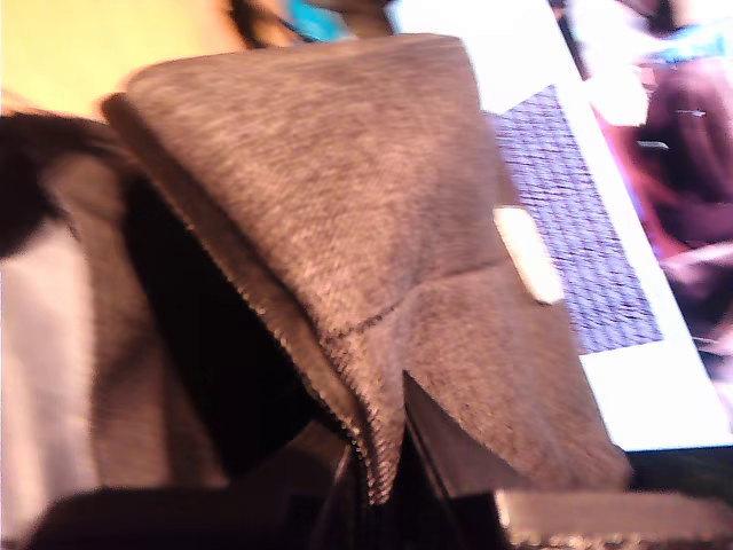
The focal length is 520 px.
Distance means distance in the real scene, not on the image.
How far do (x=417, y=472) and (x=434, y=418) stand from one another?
12 millimetres

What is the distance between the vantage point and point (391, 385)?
9.9 centimetres

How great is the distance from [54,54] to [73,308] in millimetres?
314

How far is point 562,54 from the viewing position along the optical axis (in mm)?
481

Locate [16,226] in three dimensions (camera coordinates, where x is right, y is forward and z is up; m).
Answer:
(-0.172, 0.251, 0.025)

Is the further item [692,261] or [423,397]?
[692,261]

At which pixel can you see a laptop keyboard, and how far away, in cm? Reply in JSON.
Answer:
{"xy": [574, 218], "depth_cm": 51.8}

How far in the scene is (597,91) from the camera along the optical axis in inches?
18.55

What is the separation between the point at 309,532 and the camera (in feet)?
0.217

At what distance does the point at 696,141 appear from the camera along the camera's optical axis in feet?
1.426

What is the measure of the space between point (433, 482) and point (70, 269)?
24.1 centimetres

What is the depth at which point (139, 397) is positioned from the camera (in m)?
0.257

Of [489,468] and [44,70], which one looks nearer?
[489,468]

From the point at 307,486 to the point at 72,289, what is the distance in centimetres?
22.8

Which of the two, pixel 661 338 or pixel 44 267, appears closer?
pixel 44 267

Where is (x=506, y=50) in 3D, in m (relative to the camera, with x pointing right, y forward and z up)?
(0.130, 0.512, 0.223)

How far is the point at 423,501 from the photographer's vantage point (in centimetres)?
9.1

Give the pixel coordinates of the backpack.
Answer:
(345,195)

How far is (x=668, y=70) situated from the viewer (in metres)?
0.433
